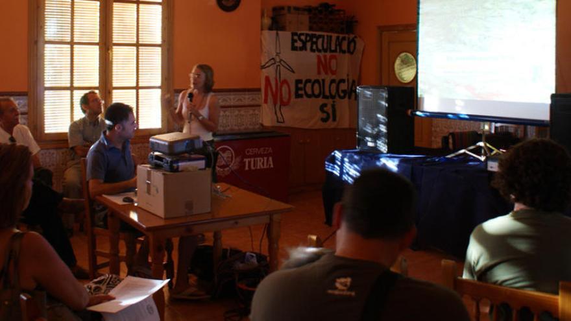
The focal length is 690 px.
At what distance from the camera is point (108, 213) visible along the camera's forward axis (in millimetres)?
4152

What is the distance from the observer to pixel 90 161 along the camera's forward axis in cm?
427

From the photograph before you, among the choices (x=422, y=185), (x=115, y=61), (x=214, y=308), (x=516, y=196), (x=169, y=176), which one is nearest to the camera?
(x=516, y=196)

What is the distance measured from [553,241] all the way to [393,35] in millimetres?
6211

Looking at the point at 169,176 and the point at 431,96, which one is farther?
the point at 431,96

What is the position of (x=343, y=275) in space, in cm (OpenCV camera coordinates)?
(12, 25, 147)

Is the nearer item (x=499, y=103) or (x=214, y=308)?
(x=214, y=308)

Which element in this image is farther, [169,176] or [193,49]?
[193,49]

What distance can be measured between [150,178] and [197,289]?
1070mm

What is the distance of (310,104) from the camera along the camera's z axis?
8070mm

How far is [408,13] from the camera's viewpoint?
7844mm

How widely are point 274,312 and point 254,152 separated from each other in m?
5.60

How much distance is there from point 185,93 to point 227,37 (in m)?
1.44

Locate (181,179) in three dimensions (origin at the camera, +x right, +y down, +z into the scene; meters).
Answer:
(-0.56, 0.10, 3.68)

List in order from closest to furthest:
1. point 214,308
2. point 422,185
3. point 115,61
point 214,308, point 422,185, point 115,61

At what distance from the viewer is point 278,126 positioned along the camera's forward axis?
787 centimetres

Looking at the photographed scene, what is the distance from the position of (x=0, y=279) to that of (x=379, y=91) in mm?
4335

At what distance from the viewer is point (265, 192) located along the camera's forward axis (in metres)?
7.21

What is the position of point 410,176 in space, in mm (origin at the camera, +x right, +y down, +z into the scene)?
(1005, 125, 5543)

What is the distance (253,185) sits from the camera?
6.95 m

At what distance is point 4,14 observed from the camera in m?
5.99

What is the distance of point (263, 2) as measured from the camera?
310 inches

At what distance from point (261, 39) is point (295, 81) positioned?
2.13ft
